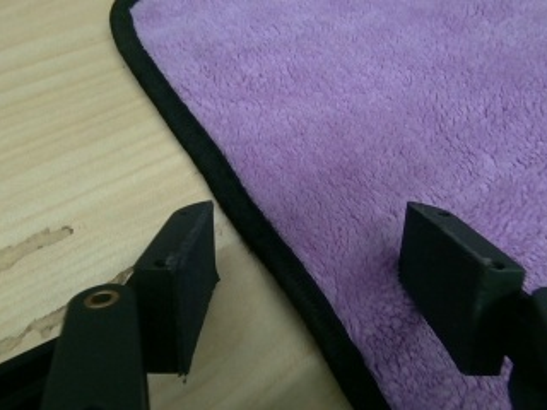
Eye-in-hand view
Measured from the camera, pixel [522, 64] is 15 cm away.
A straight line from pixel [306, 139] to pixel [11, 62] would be 12 cm long.
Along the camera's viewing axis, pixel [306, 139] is 13 cm out.
